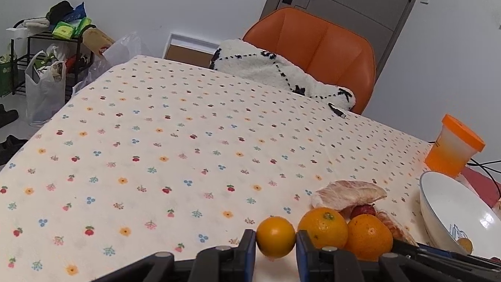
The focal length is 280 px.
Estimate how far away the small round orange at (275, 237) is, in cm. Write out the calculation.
Actual size ≈ 2.3 cm
Opposite edges: (275, 216), (275, 257)
Apparent size = 257 - 216 = 41 px
Distance from the camera = focal length · actual size / apparent size = 280 · 2.3 / 41 = 15.7 cm
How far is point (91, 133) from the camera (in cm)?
21.7
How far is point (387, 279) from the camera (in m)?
0.085
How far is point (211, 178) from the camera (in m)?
0.235
